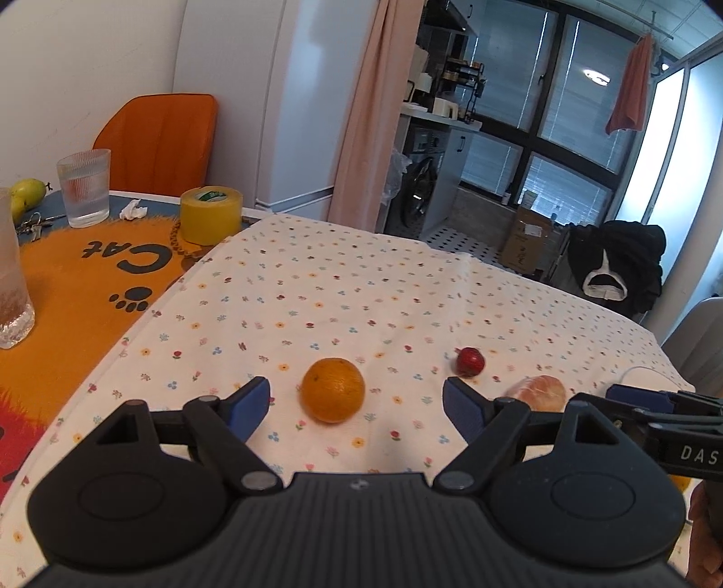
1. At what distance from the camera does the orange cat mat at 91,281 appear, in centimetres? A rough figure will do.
Around 27 cm.
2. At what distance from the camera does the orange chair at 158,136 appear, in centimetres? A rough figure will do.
Around 77 cm.
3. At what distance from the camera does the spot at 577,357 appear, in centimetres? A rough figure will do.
Around 33 cm.
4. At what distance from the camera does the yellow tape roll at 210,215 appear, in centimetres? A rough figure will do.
Around 35 cm.
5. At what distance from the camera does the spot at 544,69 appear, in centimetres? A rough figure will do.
Around 187 cm.
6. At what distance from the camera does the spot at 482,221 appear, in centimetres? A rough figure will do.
Around 259 cm.
